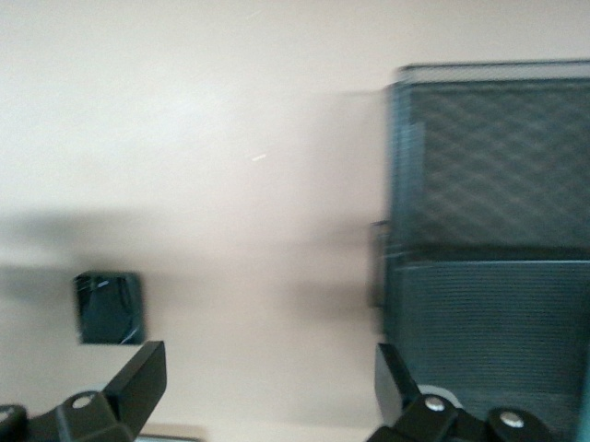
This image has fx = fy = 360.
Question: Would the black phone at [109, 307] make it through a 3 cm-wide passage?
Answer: No

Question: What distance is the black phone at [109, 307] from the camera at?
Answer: ~15.5 in

